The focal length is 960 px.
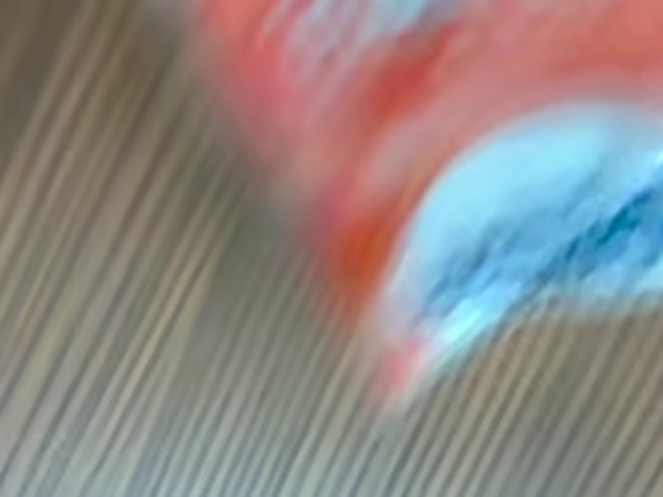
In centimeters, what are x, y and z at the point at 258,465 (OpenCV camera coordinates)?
(-1.0, 3.3, 14.9)

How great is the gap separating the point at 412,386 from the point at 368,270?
1.9 cm

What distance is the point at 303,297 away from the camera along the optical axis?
143 millimetres

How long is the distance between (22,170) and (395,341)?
63 mm

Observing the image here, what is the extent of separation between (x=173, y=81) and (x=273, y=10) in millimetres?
20

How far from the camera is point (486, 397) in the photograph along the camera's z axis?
13.8 centimetres

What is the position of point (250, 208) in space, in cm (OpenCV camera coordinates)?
(-1.1, -0.6, 14.4)

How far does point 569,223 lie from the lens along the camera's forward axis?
0.126 meters

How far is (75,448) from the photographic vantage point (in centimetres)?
15.7

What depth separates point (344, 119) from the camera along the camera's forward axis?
13.3 cm

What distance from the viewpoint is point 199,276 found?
0.147 metres

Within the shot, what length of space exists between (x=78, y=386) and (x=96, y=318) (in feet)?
0.037

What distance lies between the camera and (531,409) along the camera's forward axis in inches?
5.38

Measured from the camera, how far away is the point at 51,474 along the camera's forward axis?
0.522 ft

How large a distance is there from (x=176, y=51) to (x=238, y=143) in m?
0.016

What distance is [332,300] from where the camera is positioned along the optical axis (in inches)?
5.60

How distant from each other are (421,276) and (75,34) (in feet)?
0.208

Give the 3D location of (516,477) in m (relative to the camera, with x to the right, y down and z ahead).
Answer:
(0.027, 0.033, 0.139)
